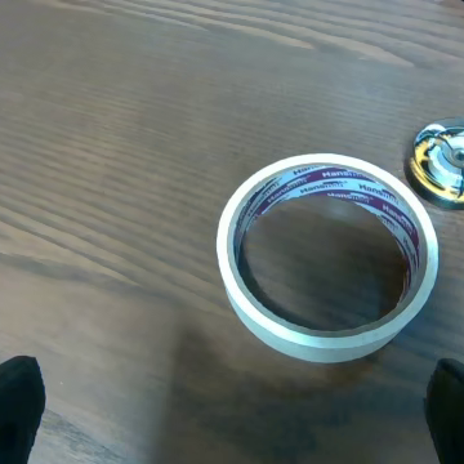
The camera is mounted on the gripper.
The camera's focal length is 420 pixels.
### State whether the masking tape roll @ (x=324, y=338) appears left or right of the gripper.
Right

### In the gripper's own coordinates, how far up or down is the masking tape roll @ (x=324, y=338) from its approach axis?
Down: 31 mm

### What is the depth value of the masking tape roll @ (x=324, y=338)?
Approximately 154 mm

